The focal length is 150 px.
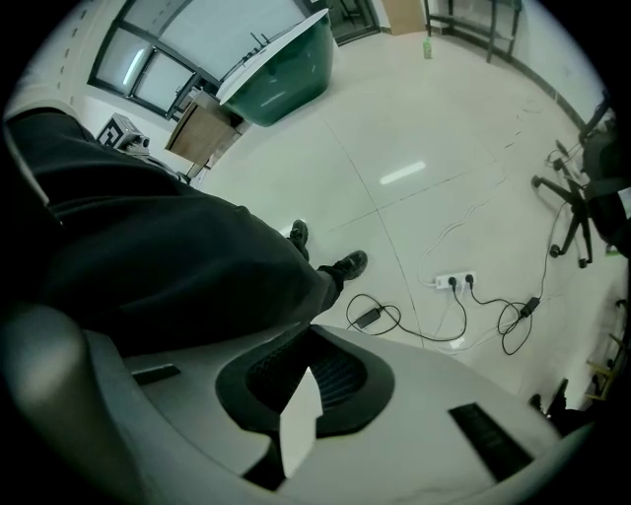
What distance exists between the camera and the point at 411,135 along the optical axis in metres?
0.596

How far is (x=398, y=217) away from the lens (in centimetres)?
61.2

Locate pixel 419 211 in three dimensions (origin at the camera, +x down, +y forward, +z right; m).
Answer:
(-0.179, 0.574, 0.484)

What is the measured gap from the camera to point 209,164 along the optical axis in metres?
1.597

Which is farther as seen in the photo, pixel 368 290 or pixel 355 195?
pixel 355 195

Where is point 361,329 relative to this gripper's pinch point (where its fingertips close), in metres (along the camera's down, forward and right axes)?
(0.331, 0.551, 0.247)

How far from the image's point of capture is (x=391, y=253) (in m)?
0.613

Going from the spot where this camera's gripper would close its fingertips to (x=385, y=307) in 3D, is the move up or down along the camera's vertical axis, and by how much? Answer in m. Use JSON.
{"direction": "down", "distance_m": 0.198}

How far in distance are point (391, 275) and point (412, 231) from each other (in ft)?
0.715

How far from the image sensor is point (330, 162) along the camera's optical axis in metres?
0.784

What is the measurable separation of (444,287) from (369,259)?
35.3 centimetres

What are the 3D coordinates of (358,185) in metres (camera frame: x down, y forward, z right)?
(-0.333, 0.705, 0.236)

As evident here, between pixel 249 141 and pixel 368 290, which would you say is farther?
pixel 249 141

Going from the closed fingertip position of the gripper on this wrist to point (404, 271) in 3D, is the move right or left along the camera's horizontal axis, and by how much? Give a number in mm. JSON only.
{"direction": "right", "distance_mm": 408}

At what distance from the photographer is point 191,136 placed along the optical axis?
1363 mm

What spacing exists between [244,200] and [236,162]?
0.514 metres

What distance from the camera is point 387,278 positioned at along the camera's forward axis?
61.0 cm

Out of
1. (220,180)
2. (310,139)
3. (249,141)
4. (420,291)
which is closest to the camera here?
(420,291)

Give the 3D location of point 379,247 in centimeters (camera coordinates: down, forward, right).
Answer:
(-1.9, 63.9, 30.3)

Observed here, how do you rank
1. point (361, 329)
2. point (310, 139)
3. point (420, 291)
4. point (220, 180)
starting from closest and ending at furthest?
point (420, 291)
point (361, 329)
point (310, 139)
point (220, 180)

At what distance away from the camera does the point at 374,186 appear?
0.670 m

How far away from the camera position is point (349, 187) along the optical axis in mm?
724

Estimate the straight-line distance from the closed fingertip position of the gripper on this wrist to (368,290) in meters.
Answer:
0.607

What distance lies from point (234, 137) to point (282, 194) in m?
1.367

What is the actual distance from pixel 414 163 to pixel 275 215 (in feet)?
2.742

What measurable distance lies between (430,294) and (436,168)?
23.51 inches

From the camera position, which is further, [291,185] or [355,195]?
[291,185]
